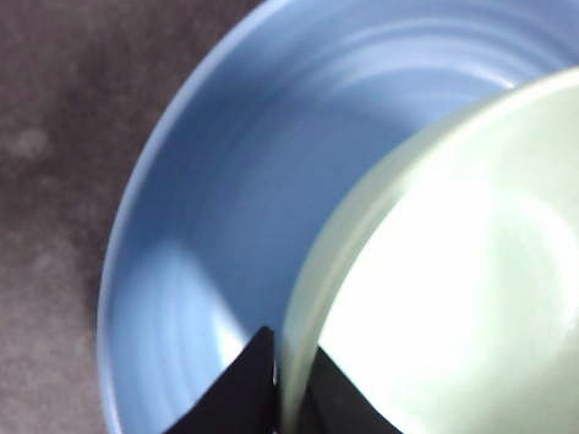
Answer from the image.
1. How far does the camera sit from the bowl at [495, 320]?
169 millimetres
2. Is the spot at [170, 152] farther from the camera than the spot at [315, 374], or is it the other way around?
the spot at [170, 152]
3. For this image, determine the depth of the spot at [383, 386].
157 millimetres
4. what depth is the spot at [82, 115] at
143 millimetres
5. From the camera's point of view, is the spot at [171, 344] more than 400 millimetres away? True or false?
false
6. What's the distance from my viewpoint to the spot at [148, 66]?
145 millimetres
